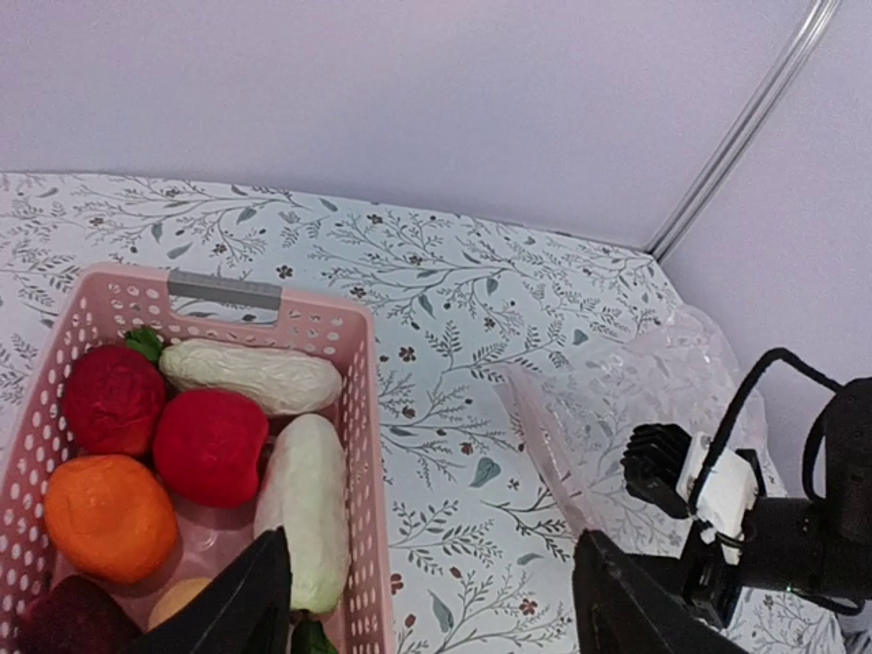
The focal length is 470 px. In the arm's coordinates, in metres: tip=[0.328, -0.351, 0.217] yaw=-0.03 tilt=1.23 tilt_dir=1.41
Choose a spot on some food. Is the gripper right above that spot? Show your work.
Food: pixel (111, 518)
Going straight down, the gripper lands at: (321, 621)
Offset right in the picture ~ -0.122 m
Offset up in the picture ~ 0.027 m
Picture right, in the arm's axes = (cos(yaw), sin(yaw)) = (cos(-0.03), sin(-0.03)) = (1.000, -0.030)
Picture up, in the arm's axes = (-sin(yaw), cos(yaw)) = (0.030, 1.000)
Move = offset right * picture right + offset up * picture up = -0.122 * (1.000, -0.030) + 0.027 * (0.030, 1.000) = (-0.121, 0.031) m
Target = tip + move = (0.328, -0.351) + (-0.121, 0.031) = (0.207, -0.320) m
Distance to move = sqrt((-0.121)**2 + 0.031**2) = 0.125 m
Lined up (within 0.02 m)? 0.125 >= 0.02, so no
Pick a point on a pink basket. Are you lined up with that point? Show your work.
Pink basket: pixel (116, 299)
Going straight down, the gripper lands at: (321, 621)
Offset right in the picture ~ -0.178 m
Offset up in the picture ~ 0.172 m
Picture right, in the arm's axes = (cos(yaw), sin(yaw)) = (cos(-0.03), sin(-0.03)) = (1.000, -0.030)
Picture up, in the arm's axes = (-sin(yaw), cos(yaw)) = (0.030, 1.000)
Move = offset right * picture right + offset up * picture up = -0.178 * (1.000, -0.030) + 0.172 * (0.030, 1.000) = (-0.173, 0.177) m
Target = tip + move = (0.328, -0.351) + (-0.173, 0.177) = (0.155, -0.174) m
Distance to move = sqrt((-0.173)**2 + 0.177**2) = 0.248 m
Lined up (within 0.02 m)? 0.248 >= 0.02, so no
